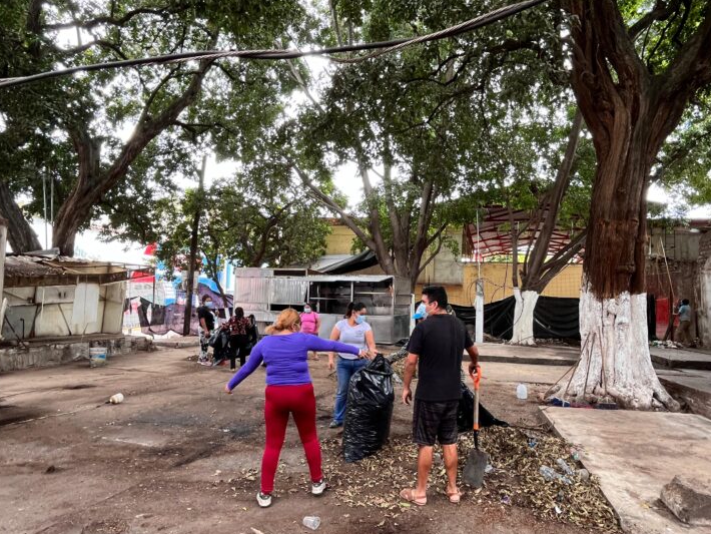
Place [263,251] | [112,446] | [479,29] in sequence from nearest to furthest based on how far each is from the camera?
[112,446] → [479,29] → [263,251]

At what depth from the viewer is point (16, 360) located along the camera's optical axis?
1068 centimetres

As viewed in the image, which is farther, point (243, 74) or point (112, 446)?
point (243, 74)

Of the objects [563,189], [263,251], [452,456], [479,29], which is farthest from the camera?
[263,251]

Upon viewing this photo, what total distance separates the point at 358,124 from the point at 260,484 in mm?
6626

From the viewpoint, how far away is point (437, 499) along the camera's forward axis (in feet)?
11.3

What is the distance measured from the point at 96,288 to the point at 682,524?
15146 mm

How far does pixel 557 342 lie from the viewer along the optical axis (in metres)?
15.5

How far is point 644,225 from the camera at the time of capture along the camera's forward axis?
20.8 ft

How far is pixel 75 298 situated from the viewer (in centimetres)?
1363

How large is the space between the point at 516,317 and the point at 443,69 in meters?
7.95

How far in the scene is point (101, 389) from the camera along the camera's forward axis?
8.24m

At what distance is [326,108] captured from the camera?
8460 mm

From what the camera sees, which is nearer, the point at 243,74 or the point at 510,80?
the point at 510,80

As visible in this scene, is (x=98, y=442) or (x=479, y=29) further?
(x=479, y=29)

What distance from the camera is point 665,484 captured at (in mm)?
3475

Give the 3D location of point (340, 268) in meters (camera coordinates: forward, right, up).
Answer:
(19.16, -0.52, -0.08)

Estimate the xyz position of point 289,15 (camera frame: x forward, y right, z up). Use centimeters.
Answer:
(832, -112, 446)

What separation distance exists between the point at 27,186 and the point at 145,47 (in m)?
6.21

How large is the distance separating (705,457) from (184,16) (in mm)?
12522

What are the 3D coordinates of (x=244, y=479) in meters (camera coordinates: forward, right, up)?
(3.96, -0.95, -1.86)

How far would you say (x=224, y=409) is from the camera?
6549 mm

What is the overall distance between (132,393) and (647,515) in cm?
757
